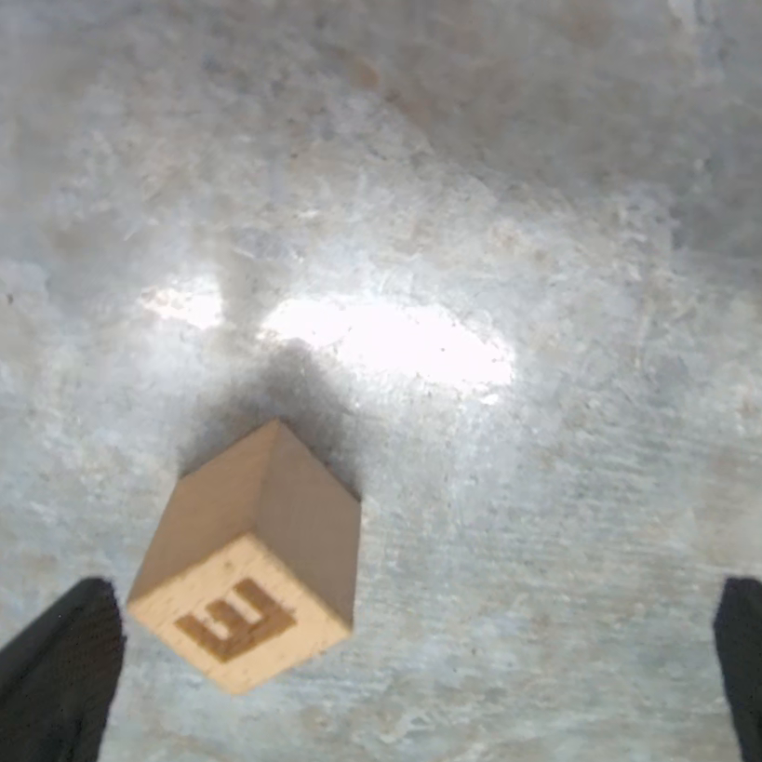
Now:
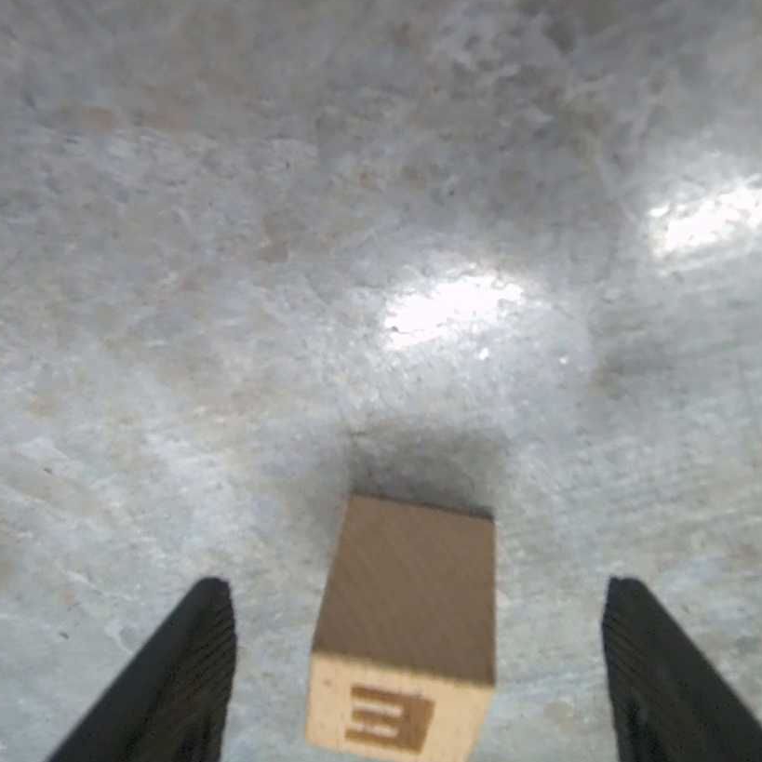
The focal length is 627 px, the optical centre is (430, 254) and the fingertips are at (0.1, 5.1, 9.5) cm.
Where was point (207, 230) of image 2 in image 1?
[370, 200]
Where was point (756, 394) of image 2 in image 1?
[623, 510]
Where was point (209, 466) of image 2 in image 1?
[191, 377]
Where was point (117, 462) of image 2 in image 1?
[99, 329]
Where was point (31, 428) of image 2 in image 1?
[33, 252]
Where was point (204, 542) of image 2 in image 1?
[116, 441]
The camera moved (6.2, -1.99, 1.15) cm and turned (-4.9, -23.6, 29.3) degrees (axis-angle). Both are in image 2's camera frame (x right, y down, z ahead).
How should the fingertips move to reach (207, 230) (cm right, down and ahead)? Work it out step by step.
Match in image 1: (370, 200)
Lens distortion: small
Without the rotation = (370, 200) rotated by (4.9, 23.6, -29.3) degrees = (590, 115)
Shift in x = 590 − 207 = 383 px
Pixels from centre = 590 − 430 = 160 px
Depth = (focal length × move right − pixels from centre × move ahead) / shift = (627 × 6.2 − 160 × 1.15) / 383 = (3887.4 − 184) / 383 = 3703.4 / 383 = 9.7 cm
Right of the camera = (x − centre x) × depth / focal length = (207 − 430) × 9.7 / 627 = -3.4 cm
Down from the camera = (y − centre y) × depth / focal length = (230 − 254) × 9.7 / 627 = -0.4 cm
Offset = (right, down, depth) − fingertips = (-3.4, -0.4, 9.7) − (0.1, 5.1, 9.5) = (-3.5, -5.5, 0.2) cm
If I closed now, would that point be between the fingertips? no
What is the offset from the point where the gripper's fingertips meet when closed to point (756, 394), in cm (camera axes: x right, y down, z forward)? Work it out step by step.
Match in image 1: (623, 510)
Lens distortion: small
Without the rotation = (623, 510) rotated by (4.9, 23.6, -29.3) degrees = (1077, 281)
Shift in x = 1077 − 756 = 321 px
Pixels from centre = 1077 − 430 = 647 px
Depth = (focal length × move right − pixels from centre × move ahead) / shift = (627 × 6.2 − 647 × 1.15) / 321 = (3887.4 − 744.05) / 321 = 3143.35 / 321 = 9.8 cm
Right of the camera = (x − centre x) × depth / focal length = (756 − 430) × 9.8 / 627 = 5.1 cm
Down from the camera = (y − centre y) × depth / focal length = (394 − 254) × 9.8 / 627 = 2.2 cm
Offset = (right, down, depth) − fingertips = (5.1, 2.2, 9.8) − (0.1, 5.1, 9.5) = (5.0, -2.9, 0.3) cm
If I closed now, would that point be between the fingertips? no
